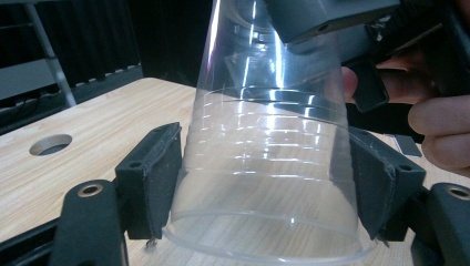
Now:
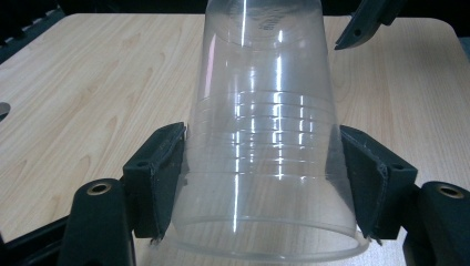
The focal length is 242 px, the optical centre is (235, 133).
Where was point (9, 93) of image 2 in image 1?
[75, 128]
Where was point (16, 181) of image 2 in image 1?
[46, 210]
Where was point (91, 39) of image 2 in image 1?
[156, 100]
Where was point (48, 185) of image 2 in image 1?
hidden
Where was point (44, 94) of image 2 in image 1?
[102, 137]
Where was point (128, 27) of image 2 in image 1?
[189, 98]
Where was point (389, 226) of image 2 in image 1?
on the gripper
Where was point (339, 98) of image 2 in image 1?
hidden
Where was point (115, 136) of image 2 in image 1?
hidden
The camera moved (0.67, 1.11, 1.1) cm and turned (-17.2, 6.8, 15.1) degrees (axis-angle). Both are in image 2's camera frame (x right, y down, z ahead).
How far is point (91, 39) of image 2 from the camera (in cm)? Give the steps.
Same point in image 1: (156, 100)
Lens distortion: small
Corrected for the turn = (156, 100) rotated by (17.2, -6.8, -15.1) degrees = (98, 47)
Parallax in y = 47 - 39 = 8 px, too small to triangulate
Depth by eye ≈ 37.5 cm
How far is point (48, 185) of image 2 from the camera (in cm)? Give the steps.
Same point in image 1: hidden, so can't triangulate
Depth by eye ≈ 21.3 cm
